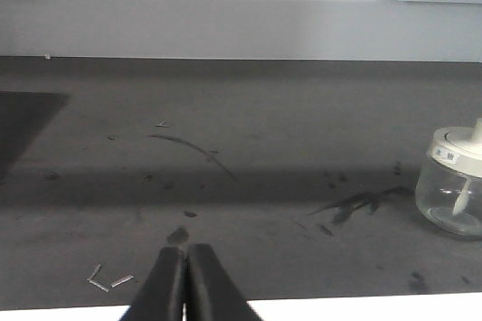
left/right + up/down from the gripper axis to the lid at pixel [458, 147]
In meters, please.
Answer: 0.242 meters to the right, 0.059 meters down
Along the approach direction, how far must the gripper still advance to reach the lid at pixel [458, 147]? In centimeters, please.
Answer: 26.5 centimeters
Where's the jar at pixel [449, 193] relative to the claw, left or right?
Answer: right
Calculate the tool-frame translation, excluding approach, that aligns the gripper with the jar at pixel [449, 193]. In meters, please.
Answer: 0.242 meters to the right, 0.101 meters down
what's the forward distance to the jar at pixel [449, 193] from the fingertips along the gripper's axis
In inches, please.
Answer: 10.3 inches
